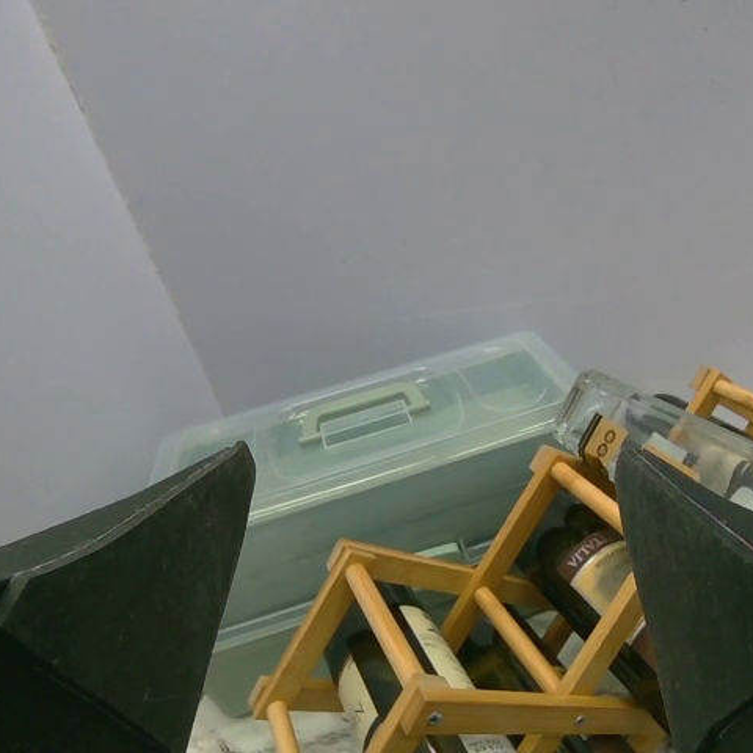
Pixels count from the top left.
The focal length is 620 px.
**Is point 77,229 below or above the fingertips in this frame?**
above

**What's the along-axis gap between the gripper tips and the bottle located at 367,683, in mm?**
14 millimetres

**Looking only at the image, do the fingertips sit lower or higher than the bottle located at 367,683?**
higher

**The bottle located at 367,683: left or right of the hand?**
left

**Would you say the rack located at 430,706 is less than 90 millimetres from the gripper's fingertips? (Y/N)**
N

